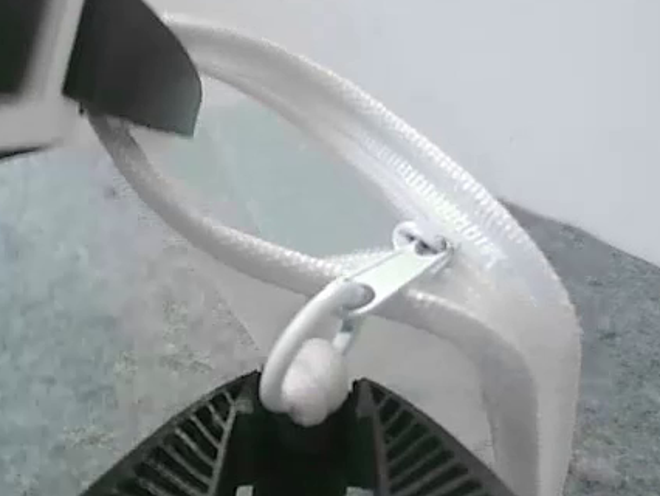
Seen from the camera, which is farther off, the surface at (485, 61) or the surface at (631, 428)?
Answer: The surface at (485, 61)
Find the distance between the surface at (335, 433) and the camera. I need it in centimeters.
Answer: 12.4 cm
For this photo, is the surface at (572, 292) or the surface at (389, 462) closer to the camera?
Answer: The surface at (389, 462)
